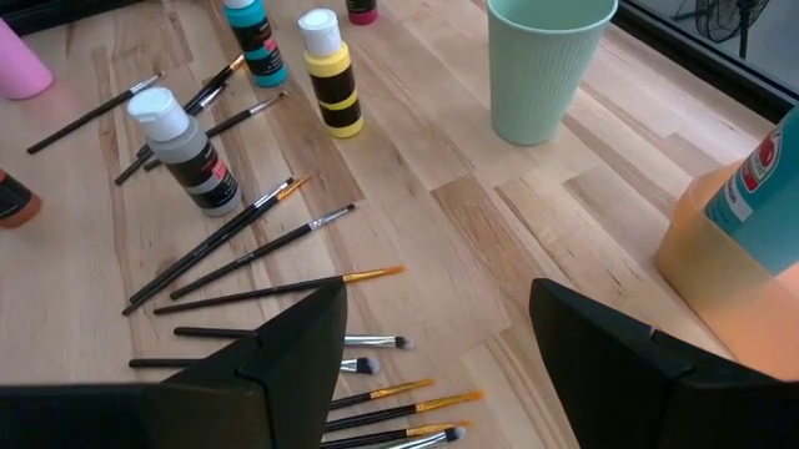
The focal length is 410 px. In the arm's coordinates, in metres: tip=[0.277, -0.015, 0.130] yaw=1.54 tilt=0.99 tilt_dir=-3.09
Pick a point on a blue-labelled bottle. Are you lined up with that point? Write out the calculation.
Blue-labelled bottle: pixel (276, 75)
Where the gripper would land if it went straight down: (460, 408)
Gap right in the picture ≈ -0.156 m
Gap up in the picture ≈ 0.302 m
Picture right, in the arm's axes = (cos(yaw), sin(yaw)) = (cos(1.54), sin(1.54)) = (0.031, 1.000)
Picture up, in the arm's axes = (-sin(yaw), cos(yaw)) = (-1.000, 0.031)
Move = gap right × picture right + gap up × picture up = -0.156 × (0.031, 1.000) + 0.302 × (-1.000, 0.031) = (-0.307, -0.147) m
Target = tip + move = (0.277, -0.015) + (-0.307, -0.147) = (-0.030, -0.162) m
Length of the move = √((-0.307)² + (-0.147)²) = 0.340 m
Lined up (within 0.02 m)? 0.340 ≥ 0.02, so no
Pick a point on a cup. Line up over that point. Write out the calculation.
Cup: pixel (551, 20)
Where the gripper would land if it went straight down: (460, 408)
Gap right in the picture ≈ 0.088 m
Gap up in the picture ≈ 0.251 m
Picture right, in the arm's axes = (cos(yaw), sin(yaw)) = (cos(1.54), sin(1.54)) = (0.031, 1.000)
Picture up, in the arm's axes = (-sin(yaw), cos(yaw)) = (-1.000, 0.031)
Move = gap right × picture right + gap up × picture up = 0.088 × (0.031, 1.000) + 0.251 × (-1.000, 0.031) = (-0.248, 0.096) m
Target = tip + move = (0.277, -0.015) + (-0.248, 0.096) = (0.029, 0.081) m
Length of the move = √((-0.248)² + 0.096²) = 0.266 m
Lined up before moving (within 0.02 m)? 0.266 ≥ 0.02, so no
